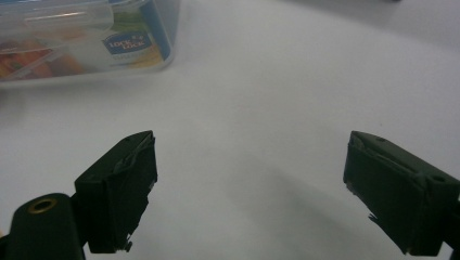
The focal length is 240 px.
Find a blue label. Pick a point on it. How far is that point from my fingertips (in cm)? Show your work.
Where the fingertips would meet: pixel (248, 143), depth: about 11.2 cm
Blue label: pixel (130, 44), depth: about 16.5 cm
Forward = object depth - fingertip depth = 16.5 - 11.2 = 5.3 cm
Right of the fingertips: about -7.8 cm
Down from the fingertips: about -6.6 cm
Distance = sqrt(forward^2 + right^2 + down^2) = sqrt(5.3^2 + (-7.8)^2 + (-6.6)^2) = 11.5 cm
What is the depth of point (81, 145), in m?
0.16
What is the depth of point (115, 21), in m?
0.15
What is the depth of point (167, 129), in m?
0.16
